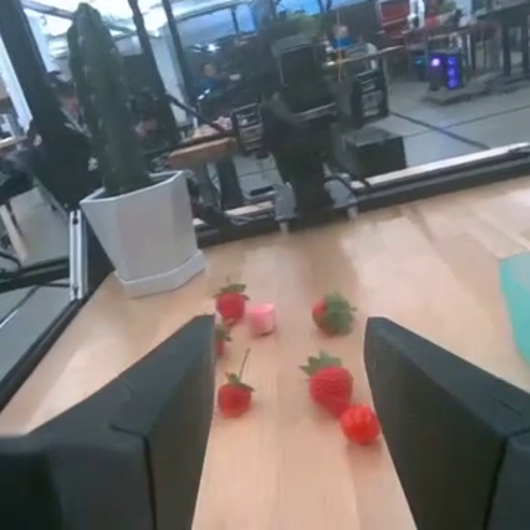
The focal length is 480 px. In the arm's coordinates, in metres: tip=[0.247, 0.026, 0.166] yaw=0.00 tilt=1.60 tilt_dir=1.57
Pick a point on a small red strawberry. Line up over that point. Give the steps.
Small red strawberry: at (359, 424)
Going straight down, the gripper lands: below the picture
Error right in the picture ≈ 0.020 m
Error up in the picture ≈ 0.162 m
Picture right, in the arm's axes = (cos(yaw), sin(yaw)) = (cos(0.00), sin(0.00)) = (1.000, 0.000)
Picture up, in the arm's axes = (-sin(yaw), cos(yaw)) = (0.000, 1.000)
Move = error right · picture right + error up · picture up = 0.020 · (1.000, 0.000) + 0.162 · (0.000, 1.000) = (0.020, 0.162) m
Goal = tip + move = (0.247, 0.026) + (0.020, 0.162) = (0.267, 0.188) m
Distance to move = √(0.020² + 0.162²) = 0.163 m
Lined up to begin with (within 0.02 m)? 0.163 ≥ 0.02, so no
